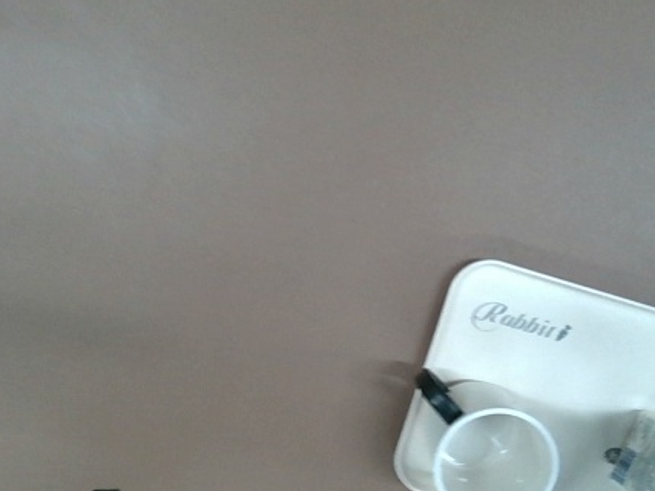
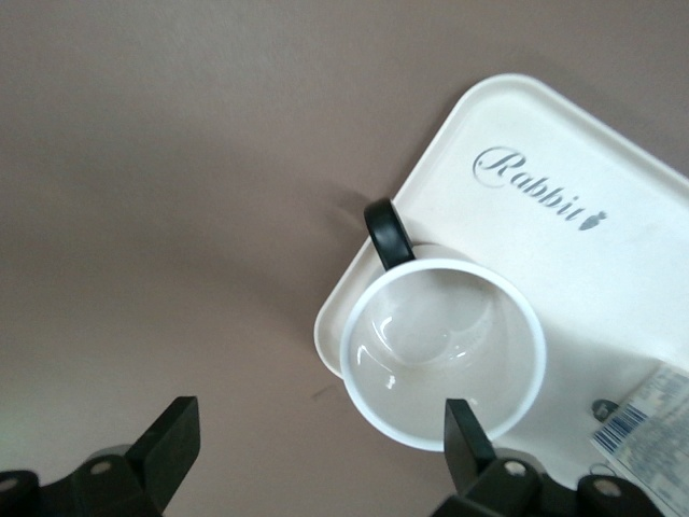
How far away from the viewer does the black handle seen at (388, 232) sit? 0.203 metres
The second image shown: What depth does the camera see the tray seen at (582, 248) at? 0.262 metres
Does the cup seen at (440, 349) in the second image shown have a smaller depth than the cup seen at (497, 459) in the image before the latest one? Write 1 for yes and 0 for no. 1
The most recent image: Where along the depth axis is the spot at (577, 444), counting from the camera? 0.284 metres
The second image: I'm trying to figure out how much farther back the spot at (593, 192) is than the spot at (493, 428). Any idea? 0.056 metres
